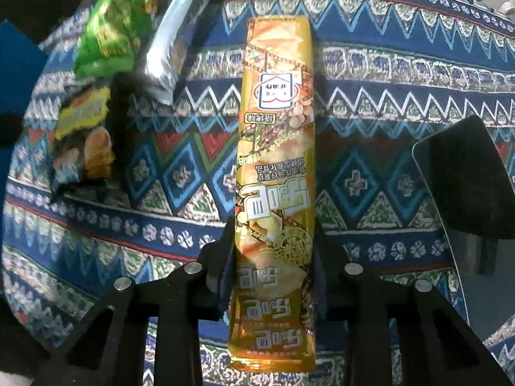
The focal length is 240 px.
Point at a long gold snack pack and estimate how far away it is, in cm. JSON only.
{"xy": [271, 336], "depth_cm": 8.4}
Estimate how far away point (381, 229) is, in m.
0.128
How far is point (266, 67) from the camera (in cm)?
12.3
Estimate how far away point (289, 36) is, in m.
0.131
